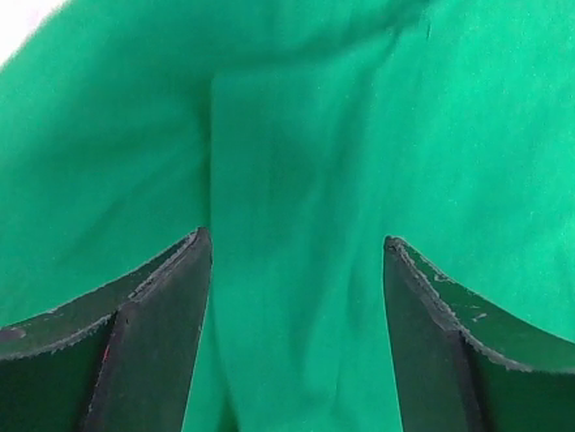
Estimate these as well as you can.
> Distance of the surface at x=141, y=1 relative to the surface at x=436, y=380?
6.0 inches.
> Where along the depth axis is the surface at x=436, y=380, counting from the camera?
3.3 inches.
> Estimate how far from the lens the surface at x=158, y=285 is.
4.1 inches.
> What distance is the surface at x=141, y=1 from the camera at?
6.8 inches.
> Is distance camera to the surface at x=344, y=137 smaller than 18 inches? (yes/no)
Yes.
